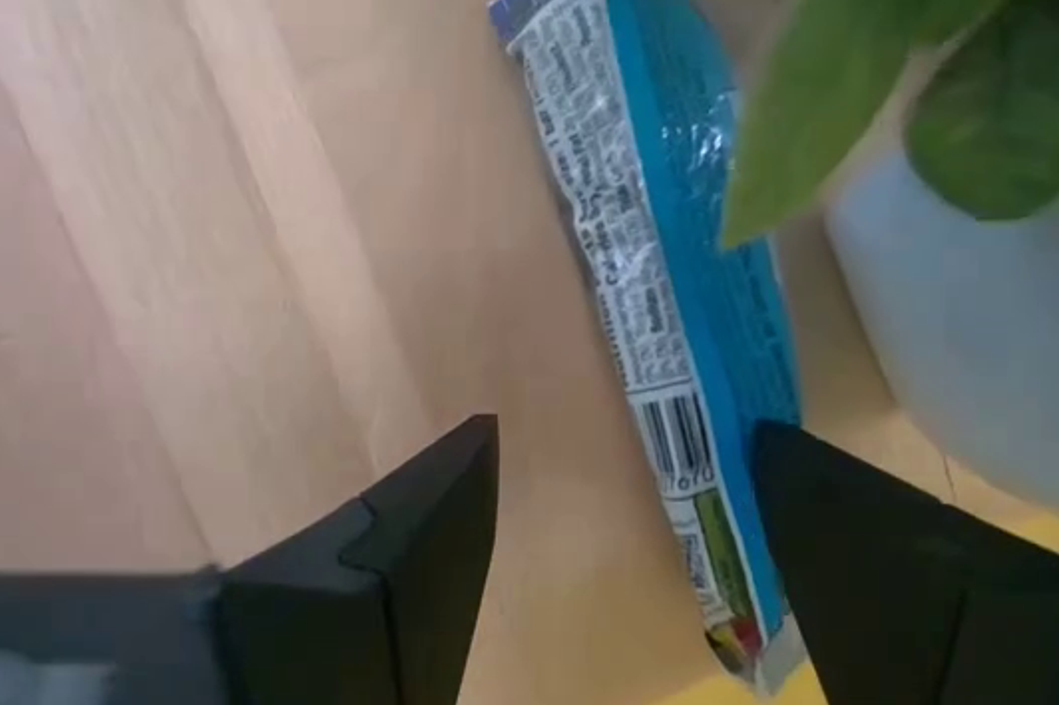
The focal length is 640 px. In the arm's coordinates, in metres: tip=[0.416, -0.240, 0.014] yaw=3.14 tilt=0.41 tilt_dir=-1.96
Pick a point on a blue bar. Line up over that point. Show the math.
Blue bar: at (671, 311)
Where the gripper would land: (601, 444)
Offset right in the image ≈ 0.006 m
Offset up in the image ≈ 0.024 m
Image right, in the arm's axes = (cos(yaw), sin(yaw)) = (cos(3.14), sin(3.14)) = (-1.000, 0.002)
Image up, in the arm's axes = (-sin(yaw), cos(yaw)) = (-0.002, -1.000)
Move = offset right × image right + offset up × image up = 0.006 × (-1.000, 0.002) + 0.024 × (-0.002, -1.000) = (-0.006, -0.024) m
Goal = tip + move = (0.416, -0.240) + (-0.006, -0.024) = (0.410, -0.264) m
Distance to move = √((-0.006)² + (-0.024)²) = 0.025 m
Lined up before the move (within 0.02 m)? 0.025 ≥ 0.02, so no
